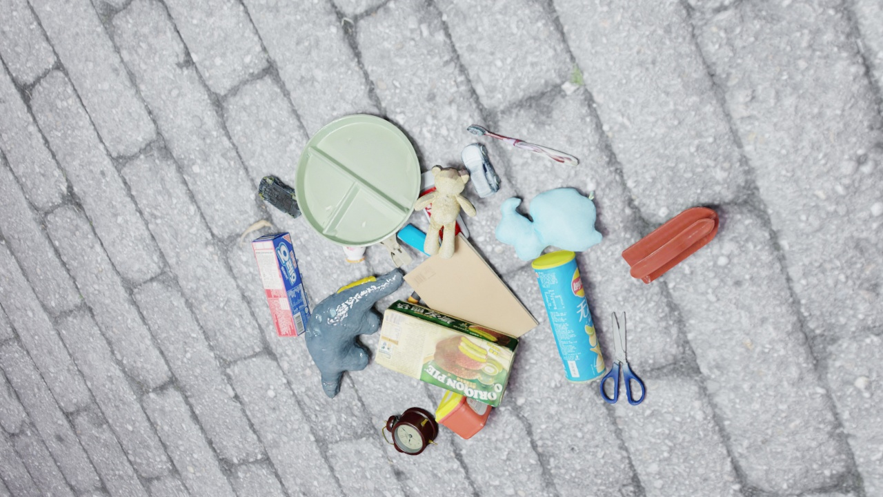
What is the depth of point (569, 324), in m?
1.00
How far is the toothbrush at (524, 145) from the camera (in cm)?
100.1
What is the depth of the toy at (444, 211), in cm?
104.9
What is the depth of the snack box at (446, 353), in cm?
112.7
